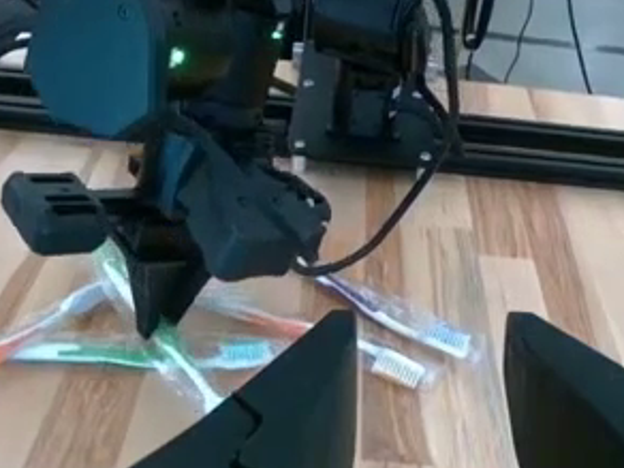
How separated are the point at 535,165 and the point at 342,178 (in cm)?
17.2

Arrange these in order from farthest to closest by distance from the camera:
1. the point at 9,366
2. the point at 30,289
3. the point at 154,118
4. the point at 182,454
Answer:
the point at 30,289, the point at 9,366, the point at 154,118, the point at 182,454

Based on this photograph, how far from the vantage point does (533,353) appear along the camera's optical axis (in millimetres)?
87

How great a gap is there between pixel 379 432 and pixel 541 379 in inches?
13.15

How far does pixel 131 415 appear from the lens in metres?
0.40

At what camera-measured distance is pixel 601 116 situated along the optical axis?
70.1cm

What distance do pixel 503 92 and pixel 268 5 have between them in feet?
1.51

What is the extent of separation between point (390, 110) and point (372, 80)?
0.03 m

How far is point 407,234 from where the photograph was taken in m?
0.54

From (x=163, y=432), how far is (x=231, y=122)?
17.7 centimetres

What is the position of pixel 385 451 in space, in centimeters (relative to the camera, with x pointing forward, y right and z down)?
(39.3, 4.2, 12.3)

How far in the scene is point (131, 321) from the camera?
0.45 metres

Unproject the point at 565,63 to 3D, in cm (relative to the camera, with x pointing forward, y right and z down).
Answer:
(284.6, 107.1, -72.2)

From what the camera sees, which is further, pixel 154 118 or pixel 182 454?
pixel 154 118

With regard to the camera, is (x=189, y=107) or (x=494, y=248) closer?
(x=189, y=107)

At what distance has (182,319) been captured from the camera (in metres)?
0.46

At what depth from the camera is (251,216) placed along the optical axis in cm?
33.2

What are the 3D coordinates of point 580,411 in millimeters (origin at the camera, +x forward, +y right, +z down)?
(73, 29, 19)

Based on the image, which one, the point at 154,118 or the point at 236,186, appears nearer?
the point at 154,118

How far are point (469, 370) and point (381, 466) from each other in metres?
0.09

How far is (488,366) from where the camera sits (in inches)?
17.54

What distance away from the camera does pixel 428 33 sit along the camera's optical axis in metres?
0.54

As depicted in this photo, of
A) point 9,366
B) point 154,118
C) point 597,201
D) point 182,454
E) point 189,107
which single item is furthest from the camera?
point 597,201
